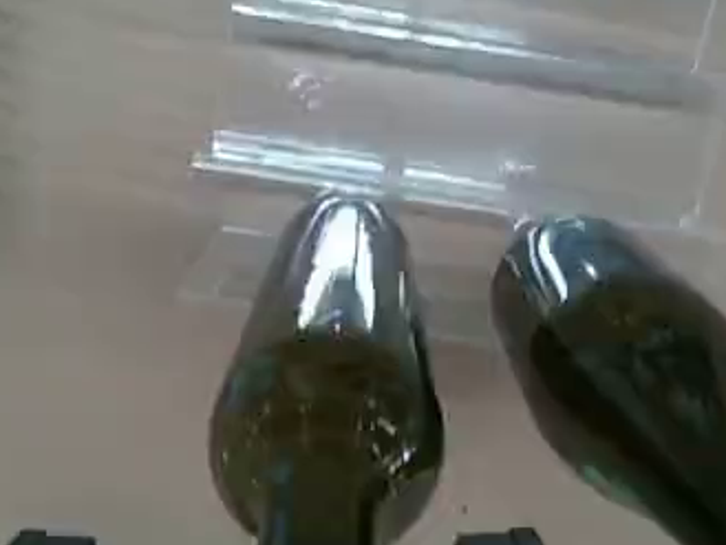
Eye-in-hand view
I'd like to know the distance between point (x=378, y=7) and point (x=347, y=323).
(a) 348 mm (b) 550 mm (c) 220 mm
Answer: (a) 348 mm
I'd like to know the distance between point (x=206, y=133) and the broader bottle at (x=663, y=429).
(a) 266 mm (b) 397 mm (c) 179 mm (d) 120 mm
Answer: (b) 397 mm
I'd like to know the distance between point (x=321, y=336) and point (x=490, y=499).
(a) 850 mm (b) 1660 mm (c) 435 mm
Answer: (c) 435 mm
